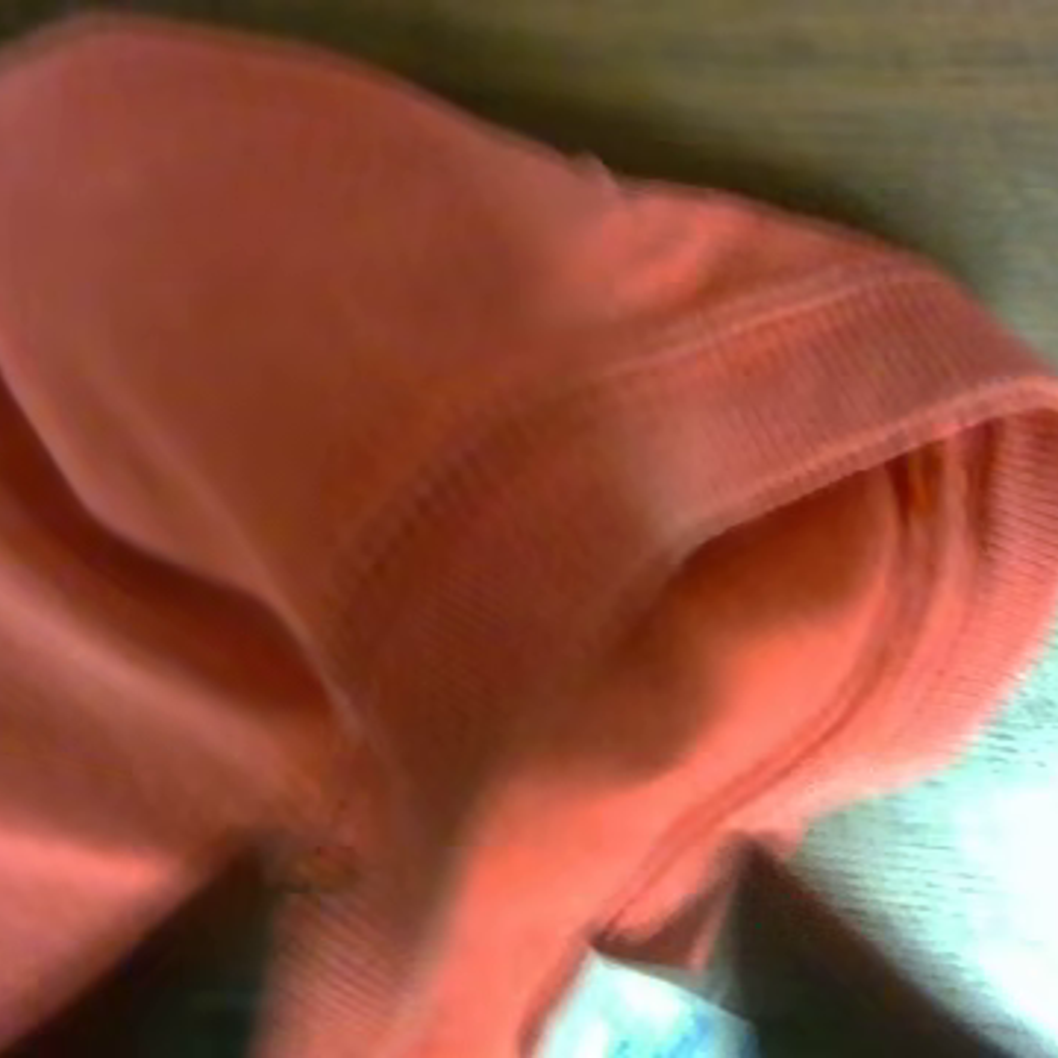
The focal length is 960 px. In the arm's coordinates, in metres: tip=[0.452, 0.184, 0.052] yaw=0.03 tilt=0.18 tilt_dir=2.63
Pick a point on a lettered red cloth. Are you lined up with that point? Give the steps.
Lettered red cloth: at (245, 468)
Going straight down, the gripper lands at: (560, 628)
Offset right in the picture ≈ -0.032 m
Offset up in the picture ≈ 0.035 m
Picture right, in the arm's axes = (cos(yaw), sin(yaw)) = (cos(0.03), sin(0.03)) = (1.000, 0.030)
Picture up, in the arm's axes = (-sin(yaw), cos(yaw)) = (-0.030, 1.000)
Move = offset right · picture right + offset up · picture up = -0.032 · (1.000, 0.030) + 0.035 · (-0.030, 1.000) = (-0.033, 0.034) m
New position = tip + move = (0.452, 0.184) + (-0.033, 0.034) = (0.419, 0.218) m
Length of the move = √((-0.033)² + 0.034²) = 0.047 m
Lined up (within 0.02 m)? 0.047 ≥ 0.02, so no
